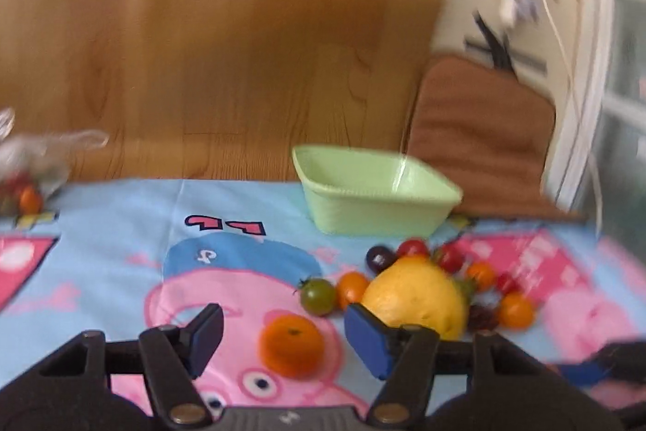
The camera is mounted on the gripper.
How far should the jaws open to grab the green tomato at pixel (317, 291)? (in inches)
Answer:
1.0 inches
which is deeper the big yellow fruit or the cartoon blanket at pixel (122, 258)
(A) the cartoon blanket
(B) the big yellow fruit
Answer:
A
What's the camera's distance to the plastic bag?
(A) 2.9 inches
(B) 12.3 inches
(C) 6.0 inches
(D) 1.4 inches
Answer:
B
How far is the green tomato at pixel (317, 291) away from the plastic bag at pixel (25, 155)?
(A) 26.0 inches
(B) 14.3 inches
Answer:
B
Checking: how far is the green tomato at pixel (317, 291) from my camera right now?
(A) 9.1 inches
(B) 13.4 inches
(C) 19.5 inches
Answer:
A
